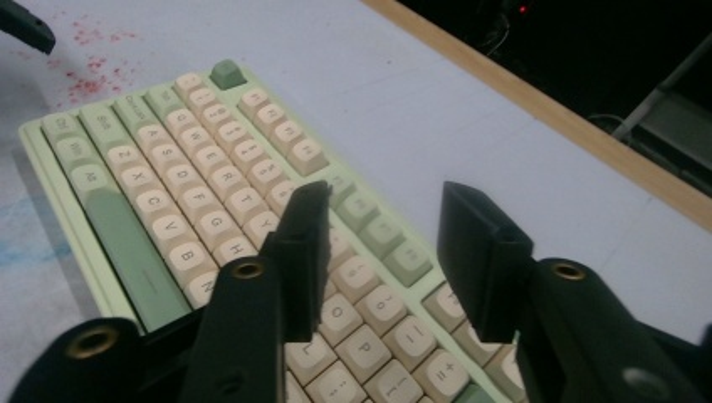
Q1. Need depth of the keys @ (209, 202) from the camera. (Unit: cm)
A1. ~18.5 cm.

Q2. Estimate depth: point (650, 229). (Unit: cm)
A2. ~28.5 cm.

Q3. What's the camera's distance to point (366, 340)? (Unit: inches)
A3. ~6.0 in.

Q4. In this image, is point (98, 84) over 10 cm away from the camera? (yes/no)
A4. Yes.

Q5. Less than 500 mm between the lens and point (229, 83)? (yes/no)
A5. Yes.

